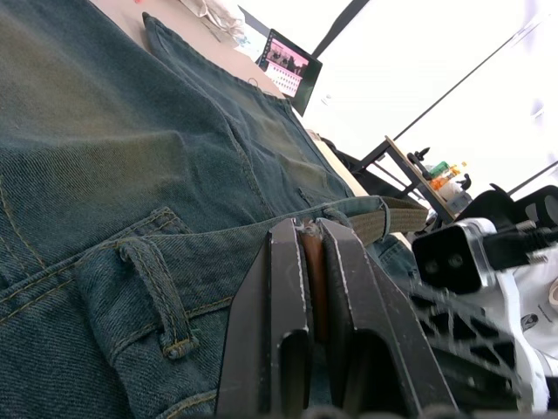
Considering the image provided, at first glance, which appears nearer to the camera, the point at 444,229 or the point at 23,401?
the point at 23,401

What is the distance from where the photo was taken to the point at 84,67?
226 mm

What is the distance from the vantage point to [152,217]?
7.02 inches

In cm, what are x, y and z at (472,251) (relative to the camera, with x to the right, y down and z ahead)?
(11.0, 2.4, 19.6)

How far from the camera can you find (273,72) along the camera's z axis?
3.060 ft

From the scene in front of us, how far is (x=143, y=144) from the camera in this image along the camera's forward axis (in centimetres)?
21.2

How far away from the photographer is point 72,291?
123 mm

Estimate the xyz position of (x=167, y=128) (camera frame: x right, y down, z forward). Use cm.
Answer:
(-8.1, -5.9, 24.8)

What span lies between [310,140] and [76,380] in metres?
0.495

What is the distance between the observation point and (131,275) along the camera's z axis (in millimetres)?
134

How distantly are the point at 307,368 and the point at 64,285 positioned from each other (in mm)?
102

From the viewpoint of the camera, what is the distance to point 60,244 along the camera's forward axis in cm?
13.3

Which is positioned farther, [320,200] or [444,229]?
[320,200]

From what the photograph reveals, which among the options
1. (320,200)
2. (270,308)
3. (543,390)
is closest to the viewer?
(270,308)

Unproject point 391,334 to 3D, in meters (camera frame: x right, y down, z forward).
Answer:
(0.019, 0.022, 0.060)

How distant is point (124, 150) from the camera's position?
194mm

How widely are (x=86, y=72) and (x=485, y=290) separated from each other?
281mm

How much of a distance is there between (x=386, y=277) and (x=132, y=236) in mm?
124

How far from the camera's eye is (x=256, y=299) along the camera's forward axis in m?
0.067

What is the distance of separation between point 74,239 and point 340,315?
4.74 inches

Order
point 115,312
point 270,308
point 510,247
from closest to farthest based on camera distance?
point 270,308 → point 115,312 → point 510,247

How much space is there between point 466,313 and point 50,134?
21.4cm

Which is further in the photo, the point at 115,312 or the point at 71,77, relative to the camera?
the point at 71,77
